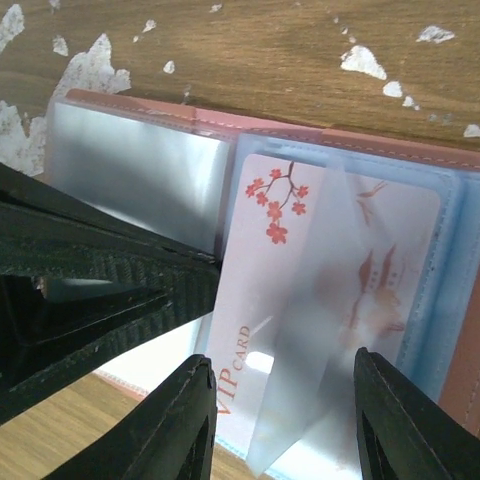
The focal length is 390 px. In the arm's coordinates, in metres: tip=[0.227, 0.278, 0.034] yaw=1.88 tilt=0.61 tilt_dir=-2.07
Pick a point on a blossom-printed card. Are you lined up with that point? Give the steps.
Blossom-printed card: pixel (363, 285)
Where the gripper would land if lowered vertically: (300, 364)
Error right in the picture ~ 0.016 m
Error up in the picture ~ 0.022 m
Picture right, in the arm's axes = (cos(yaw), sin(yaw)) = (cos(1.88), sin(1.88)) = (-0.304, 0.953)
Picture up, in the arm's axes = (-sin(yaw), cos(yaw)) = (-0.953, -0.304)
Move = error right * picture right + error up * picture up = 0.016 * (-0.304, 0.953) + 0.022 * (-0.953, -0.304) = (-0.026, 0.009) m
Goal = tip + move = (0.227, 0.278) + (-0.026, 0.009) = (0.201, 0.287) m
Distance to move = sqrt((-0.026)**2 + 0.009**2) = 0.028 m
Lined up (within 0.02 m)? 0.028 >= 0.02, so no
